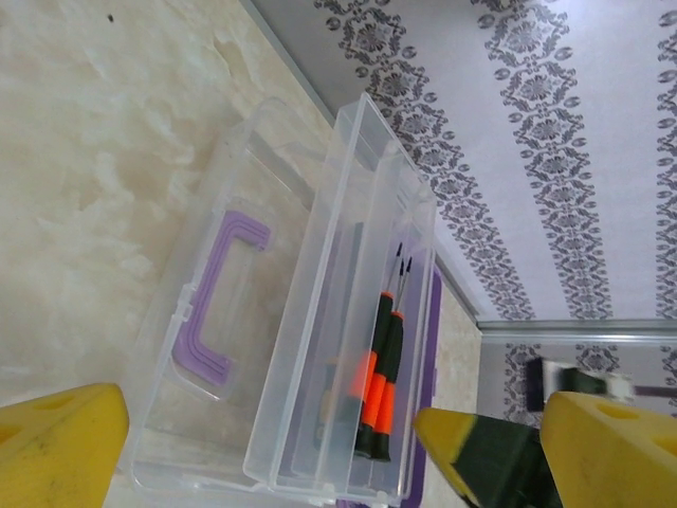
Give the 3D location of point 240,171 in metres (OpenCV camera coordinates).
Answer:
(-0.075, -0.071, 0.345)

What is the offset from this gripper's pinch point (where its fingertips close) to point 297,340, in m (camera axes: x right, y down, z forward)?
(-0.017, 0.005, 0.104)

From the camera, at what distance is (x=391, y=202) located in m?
0.294

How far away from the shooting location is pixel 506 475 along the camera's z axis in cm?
20.7

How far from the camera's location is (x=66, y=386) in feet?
0.737

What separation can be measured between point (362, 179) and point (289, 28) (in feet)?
0.718

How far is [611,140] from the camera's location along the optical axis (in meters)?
0.456

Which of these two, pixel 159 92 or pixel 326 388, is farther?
pixel 159 92

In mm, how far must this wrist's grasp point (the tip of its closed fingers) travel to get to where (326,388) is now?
168

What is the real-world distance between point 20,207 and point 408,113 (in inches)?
15.66

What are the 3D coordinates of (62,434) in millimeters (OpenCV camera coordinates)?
(-48, 32, 74)

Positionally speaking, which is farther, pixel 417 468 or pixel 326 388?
pixel 417 468

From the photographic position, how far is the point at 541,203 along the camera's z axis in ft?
1.862

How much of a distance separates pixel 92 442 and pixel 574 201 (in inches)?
23.92

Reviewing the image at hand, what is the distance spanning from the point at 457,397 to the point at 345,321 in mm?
536

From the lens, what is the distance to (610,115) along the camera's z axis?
1.417 ft

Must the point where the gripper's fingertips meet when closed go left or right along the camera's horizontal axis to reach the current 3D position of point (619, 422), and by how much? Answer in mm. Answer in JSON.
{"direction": "right", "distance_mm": 51}

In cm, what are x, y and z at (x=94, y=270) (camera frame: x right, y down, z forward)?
(-13.9, 0.8, 24.3)

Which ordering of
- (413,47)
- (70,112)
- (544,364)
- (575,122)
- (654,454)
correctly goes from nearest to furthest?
(654,454) < (70,112) < (544,364) < (413,47) < (575,122)

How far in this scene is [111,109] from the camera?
0.854 feet

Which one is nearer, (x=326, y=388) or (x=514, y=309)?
(x=326, y=388)

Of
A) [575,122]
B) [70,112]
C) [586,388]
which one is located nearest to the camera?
[70,112]

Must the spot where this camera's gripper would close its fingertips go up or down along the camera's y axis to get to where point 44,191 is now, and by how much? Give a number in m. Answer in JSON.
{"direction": "up", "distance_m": 0.071}

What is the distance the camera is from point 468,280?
2.571 feet

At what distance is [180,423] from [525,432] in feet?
0.700

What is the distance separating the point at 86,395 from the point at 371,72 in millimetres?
442

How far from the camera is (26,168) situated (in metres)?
0.219
